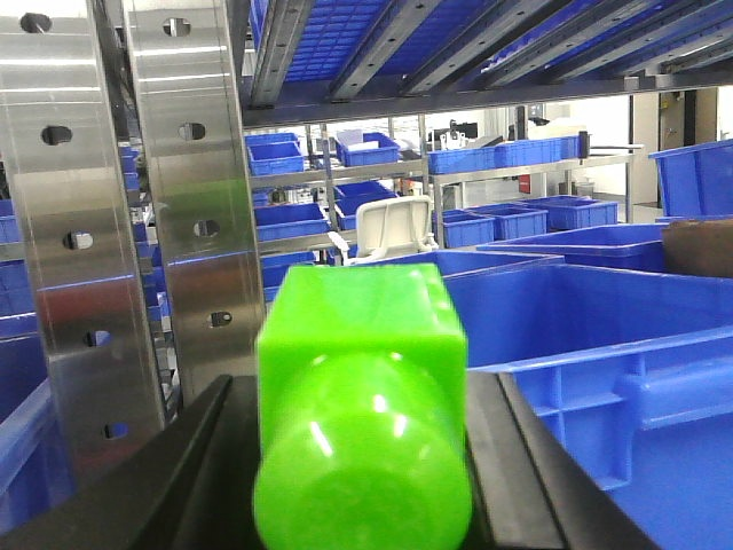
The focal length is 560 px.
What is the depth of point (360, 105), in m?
1.05
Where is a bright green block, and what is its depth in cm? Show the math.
Location: (360, 377)
Edges: (259, 406), (465, 406)
Size in the image = 465 - 259 = 206 px
Real size: about 3.1 cm
Distance from the camera = focal length * real size / size in the image = 560 * 3.1 / 206 = 8.4 cm
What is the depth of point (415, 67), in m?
1.00
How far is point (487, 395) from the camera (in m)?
0.10
